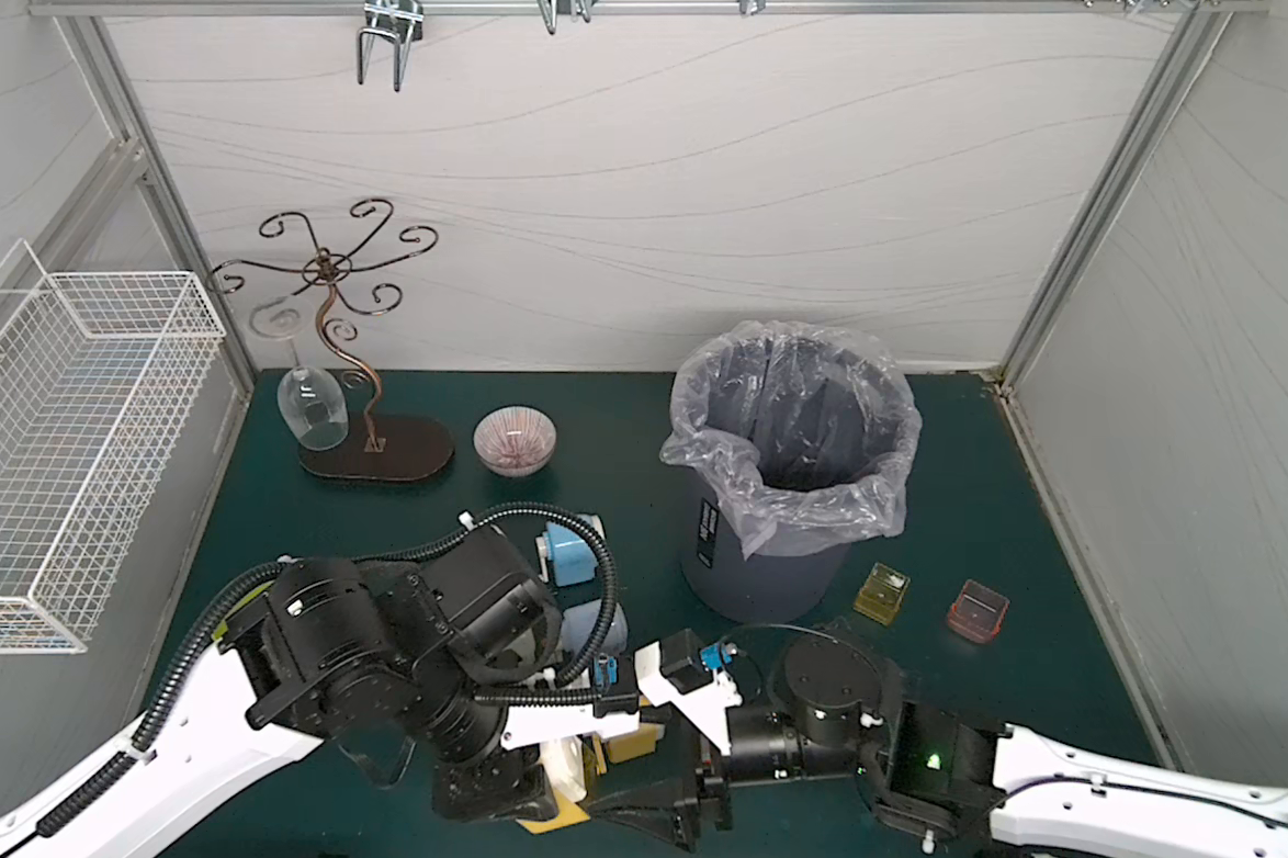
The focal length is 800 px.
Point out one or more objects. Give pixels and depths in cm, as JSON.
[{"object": "red transparent shavings tray", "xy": [978, 613], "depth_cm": 97.5}, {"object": "striped ceramic bowl", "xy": [513, 440], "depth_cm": 113.5}, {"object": "dark oval glass rack", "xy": [415, 450], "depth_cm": 113.3}, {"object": "hanging wine glass", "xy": [312, 406], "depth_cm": 91.4}, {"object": "grey trash bin", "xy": [787, 588], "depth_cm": 98.4}, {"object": "clear plastic bin liner", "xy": [797, 432], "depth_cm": 97.3}]
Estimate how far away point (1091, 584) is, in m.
1.07
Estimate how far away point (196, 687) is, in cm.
40.6
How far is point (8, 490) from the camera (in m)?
0.70
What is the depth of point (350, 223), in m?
0.95
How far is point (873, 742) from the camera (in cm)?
52.6
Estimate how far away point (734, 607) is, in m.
0.98
